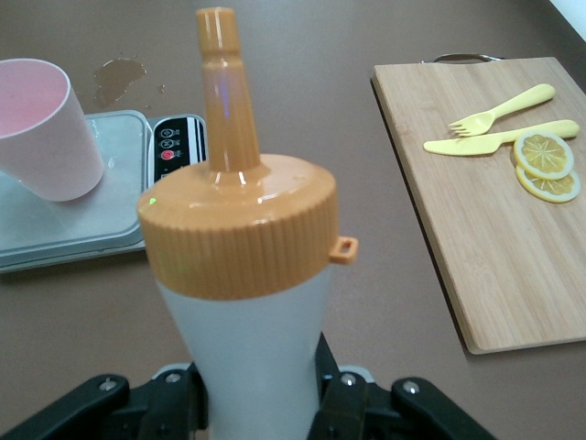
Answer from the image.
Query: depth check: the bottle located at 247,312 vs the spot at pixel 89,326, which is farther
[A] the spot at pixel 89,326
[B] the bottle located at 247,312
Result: A
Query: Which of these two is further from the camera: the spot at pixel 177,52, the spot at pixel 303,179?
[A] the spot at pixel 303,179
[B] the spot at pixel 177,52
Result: B
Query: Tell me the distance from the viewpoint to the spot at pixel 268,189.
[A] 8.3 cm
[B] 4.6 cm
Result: A
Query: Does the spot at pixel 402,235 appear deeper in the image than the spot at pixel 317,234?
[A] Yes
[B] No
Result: A
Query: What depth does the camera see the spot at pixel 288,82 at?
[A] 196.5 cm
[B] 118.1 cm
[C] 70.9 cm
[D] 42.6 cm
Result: D
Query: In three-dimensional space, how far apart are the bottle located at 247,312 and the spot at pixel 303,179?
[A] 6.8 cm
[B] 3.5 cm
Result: B
